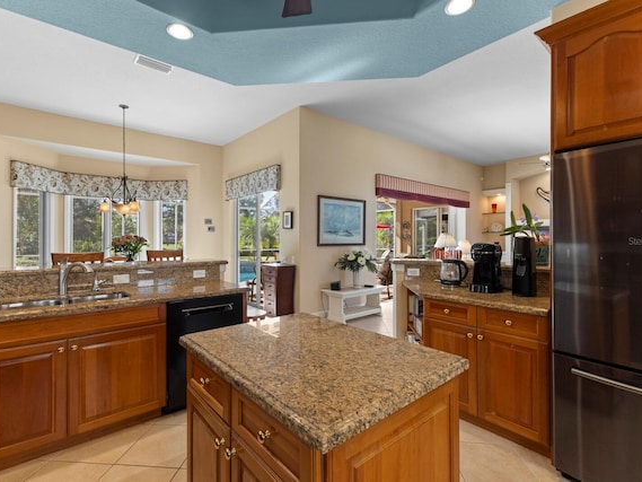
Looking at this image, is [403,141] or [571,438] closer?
[571,438]

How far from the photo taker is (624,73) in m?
1.58

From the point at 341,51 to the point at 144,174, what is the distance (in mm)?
5238

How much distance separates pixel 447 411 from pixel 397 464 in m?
0.27

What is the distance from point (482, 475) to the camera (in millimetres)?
1871

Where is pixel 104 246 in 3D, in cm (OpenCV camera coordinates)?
(-411, 10, 599)

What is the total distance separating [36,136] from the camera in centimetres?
447

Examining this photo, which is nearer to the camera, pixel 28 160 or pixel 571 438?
pixel 571 438

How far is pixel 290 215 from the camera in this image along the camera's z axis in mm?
4776

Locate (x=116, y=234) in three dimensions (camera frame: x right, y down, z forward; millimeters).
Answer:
(-3963, -133, 6139)

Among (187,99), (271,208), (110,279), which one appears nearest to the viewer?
(110,279)

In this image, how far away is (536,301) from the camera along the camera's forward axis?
83.1 inches

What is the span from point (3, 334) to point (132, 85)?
322cm

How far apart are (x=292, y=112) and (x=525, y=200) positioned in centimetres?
619

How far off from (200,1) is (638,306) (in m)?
2.79

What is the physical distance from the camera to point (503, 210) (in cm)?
825

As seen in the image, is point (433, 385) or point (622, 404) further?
point (622, 404)

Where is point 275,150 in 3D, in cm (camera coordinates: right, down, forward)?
(-72, -142, 508)

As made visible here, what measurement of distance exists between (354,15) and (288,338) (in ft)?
6.46

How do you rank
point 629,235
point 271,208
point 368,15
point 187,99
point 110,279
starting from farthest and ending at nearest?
1. point 271,208
2. point 187,99
3. point 110,279
4. point 368,15
5. point 629,235

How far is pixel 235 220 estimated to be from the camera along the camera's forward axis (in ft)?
20.5

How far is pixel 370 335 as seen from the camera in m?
1.41

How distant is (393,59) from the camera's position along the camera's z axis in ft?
8.42
